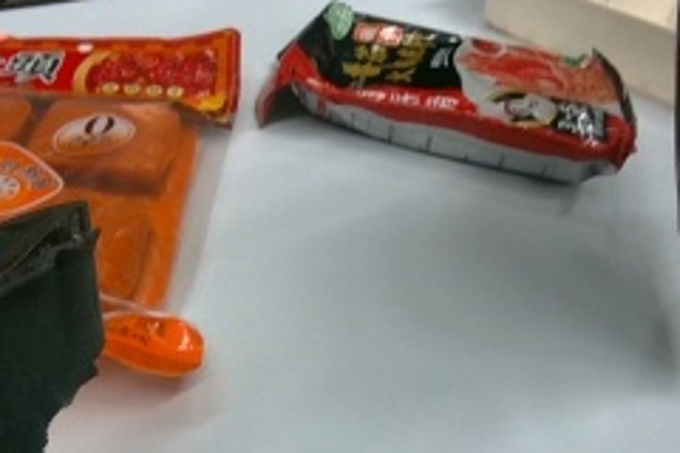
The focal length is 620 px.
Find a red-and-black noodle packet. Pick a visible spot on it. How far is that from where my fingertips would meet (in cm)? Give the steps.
Where the fingertips would meet: pixel (392, 248), depth ≈ 11.4 cm
Red-and-black noodle packet: pixel (463, 83), depth ≈ 35.2 cm
Ahead = object depth − fingertip depth = 35.2 − 11.4 = 23.8 cm
Right of the fingertips ≈ 6.1 cm
Down from the fingertips ≈ -7.8 cm
Total distance = √(ahead² + right² + down²) = √(23.8² + 6.1² + (-7.8)²) = 25.8 cm
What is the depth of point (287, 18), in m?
0.48
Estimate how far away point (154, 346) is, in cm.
18.9
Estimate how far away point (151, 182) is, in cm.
26.3
